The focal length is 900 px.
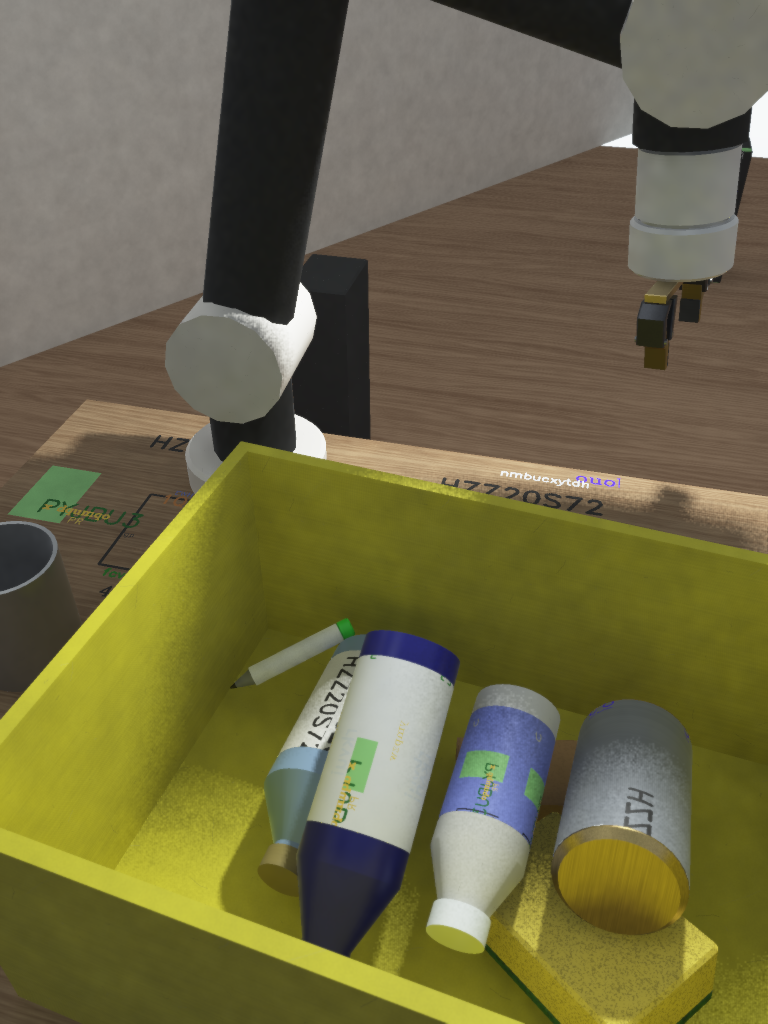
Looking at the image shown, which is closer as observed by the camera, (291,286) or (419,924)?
(419,924)

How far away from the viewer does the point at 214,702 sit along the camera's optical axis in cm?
62.6

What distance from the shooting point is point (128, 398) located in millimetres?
2635

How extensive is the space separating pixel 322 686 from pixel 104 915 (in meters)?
0.223

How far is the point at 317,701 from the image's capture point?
558mm

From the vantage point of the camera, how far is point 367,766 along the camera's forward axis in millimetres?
463

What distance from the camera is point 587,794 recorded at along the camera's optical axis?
18.13 inches

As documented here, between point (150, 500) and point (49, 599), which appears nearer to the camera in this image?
point (49, 599)

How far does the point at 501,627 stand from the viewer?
0.604m

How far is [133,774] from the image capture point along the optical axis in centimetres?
53.6

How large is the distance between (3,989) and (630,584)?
0.421m

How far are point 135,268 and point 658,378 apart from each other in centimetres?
171.7

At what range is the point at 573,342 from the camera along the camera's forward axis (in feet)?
9.498

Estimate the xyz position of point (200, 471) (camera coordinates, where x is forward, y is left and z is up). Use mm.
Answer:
(800, 164, 36)

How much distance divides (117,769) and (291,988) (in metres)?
0.210

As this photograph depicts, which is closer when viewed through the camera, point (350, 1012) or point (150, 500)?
point (350, 1012)

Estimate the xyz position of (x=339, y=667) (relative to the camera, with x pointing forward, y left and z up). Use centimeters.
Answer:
(57.7, 2.9, -10.0)
